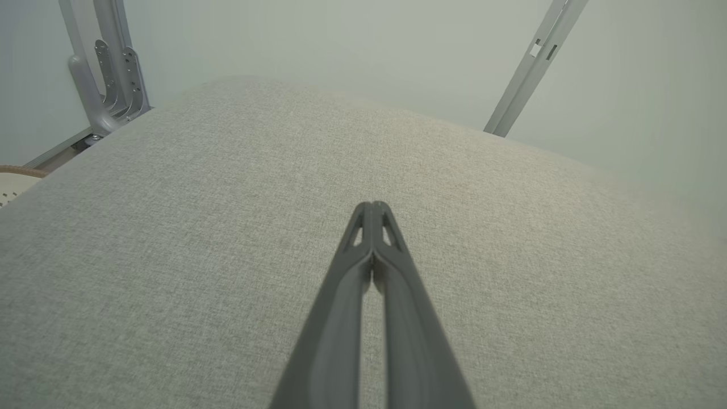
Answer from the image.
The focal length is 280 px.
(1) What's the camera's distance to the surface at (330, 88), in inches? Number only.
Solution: 28.6
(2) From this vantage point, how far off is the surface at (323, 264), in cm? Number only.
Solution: 19.1
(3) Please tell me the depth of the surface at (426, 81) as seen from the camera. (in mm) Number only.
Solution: 694
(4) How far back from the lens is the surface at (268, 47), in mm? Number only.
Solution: 675
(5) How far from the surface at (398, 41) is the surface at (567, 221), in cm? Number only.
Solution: 54.4
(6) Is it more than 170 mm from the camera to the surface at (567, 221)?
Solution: yes
